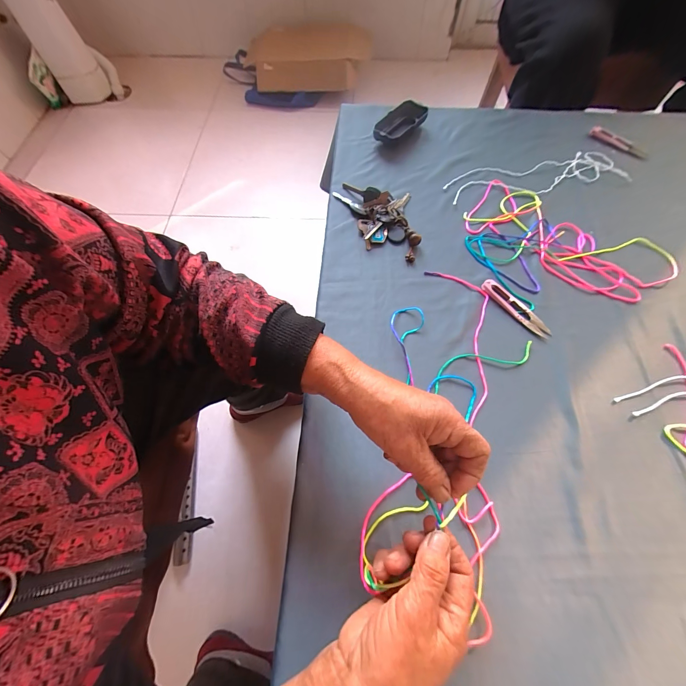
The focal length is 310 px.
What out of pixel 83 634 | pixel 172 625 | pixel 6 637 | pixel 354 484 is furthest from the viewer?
pixel 172 625

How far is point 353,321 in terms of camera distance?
0.397 metres

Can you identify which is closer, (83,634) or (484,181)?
(83,634)

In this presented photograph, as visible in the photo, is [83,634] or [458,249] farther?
[458,249]

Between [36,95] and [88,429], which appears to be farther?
[36,95]

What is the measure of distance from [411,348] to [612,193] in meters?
0.459

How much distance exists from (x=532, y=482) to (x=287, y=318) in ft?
0.992

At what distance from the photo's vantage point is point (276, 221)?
3.604 ft

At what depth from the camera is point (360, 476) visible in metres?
0.323

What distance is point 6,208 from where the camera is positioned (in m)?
0.163

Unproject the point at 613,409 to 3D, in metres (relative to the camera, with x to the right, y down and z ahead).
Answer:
(0.310, 0.076, 0.349)

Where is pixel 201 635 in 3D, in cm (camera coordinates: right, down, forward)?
(-28.6, 59.3, 61.7)

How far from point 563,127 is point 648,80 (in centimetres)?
51.2

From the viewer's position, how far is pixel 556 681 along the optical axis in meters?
0.256

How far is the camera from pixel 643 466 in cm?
32.6

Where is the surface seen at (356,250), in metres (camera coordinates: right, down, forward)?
(0.021, -0.138, 0.454)

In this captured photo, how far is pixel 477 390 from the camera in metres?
0.357

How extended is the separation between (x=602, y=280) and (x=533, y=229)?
11.7 cm

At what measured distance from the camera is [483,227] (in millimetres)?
468

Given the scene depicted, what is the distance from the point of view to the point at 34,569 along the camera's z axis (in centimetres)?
16.7

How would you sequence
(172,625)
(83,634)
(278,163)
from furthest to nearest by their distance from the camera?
1. (278,163)
2. (172,625)
3. (83,634)

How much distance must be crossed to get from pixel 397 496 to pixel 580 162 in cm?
63.0

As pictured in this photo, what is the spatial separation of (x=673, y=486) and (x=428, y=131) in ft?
2.137
